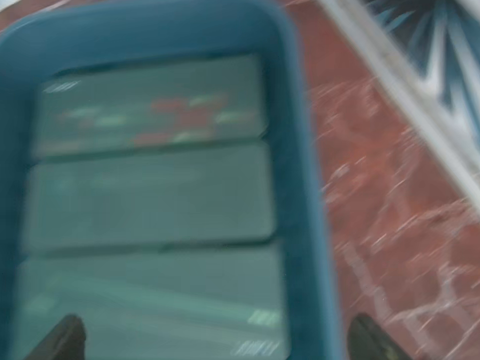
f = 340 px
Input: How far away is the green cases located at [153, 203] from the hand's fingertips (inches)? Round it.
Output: 7 in
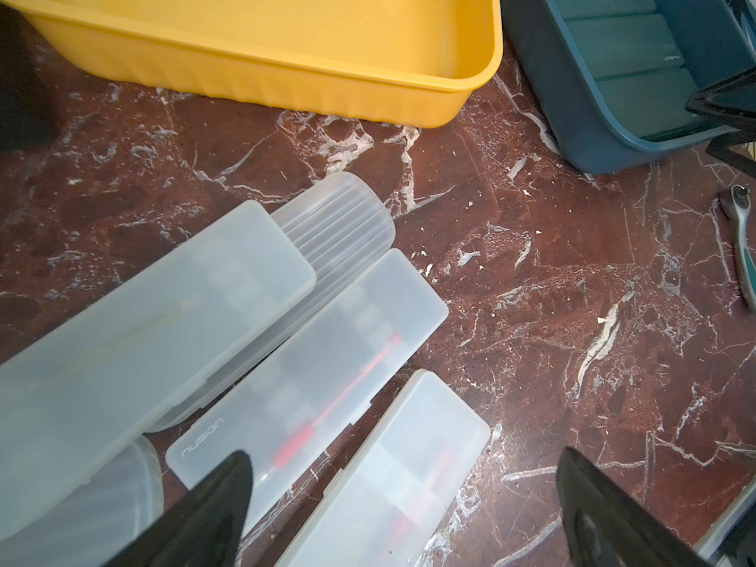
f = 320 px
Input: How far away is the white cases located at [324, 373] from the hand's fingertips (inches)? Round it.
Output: 6 in
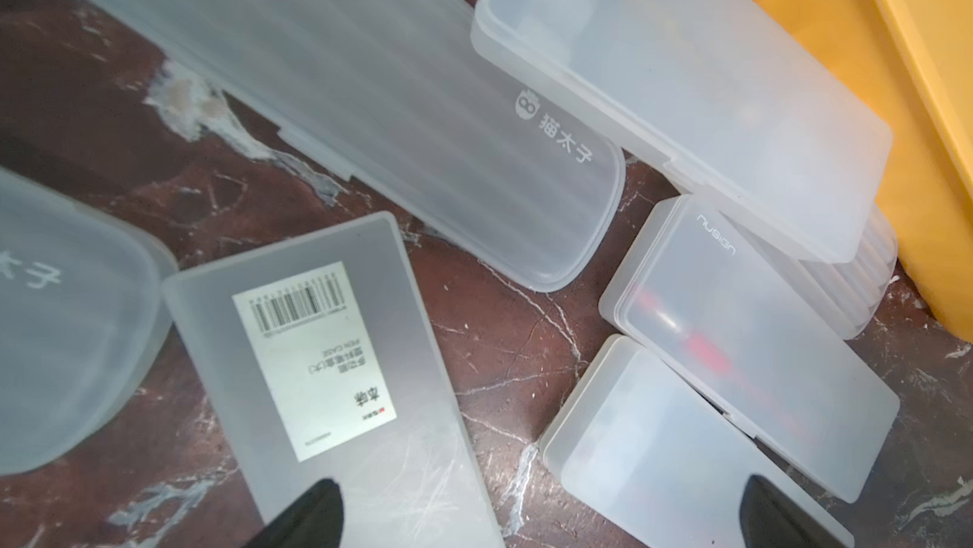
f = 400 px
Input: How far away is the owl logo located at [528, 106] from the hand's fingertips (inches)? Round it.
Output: 5 in
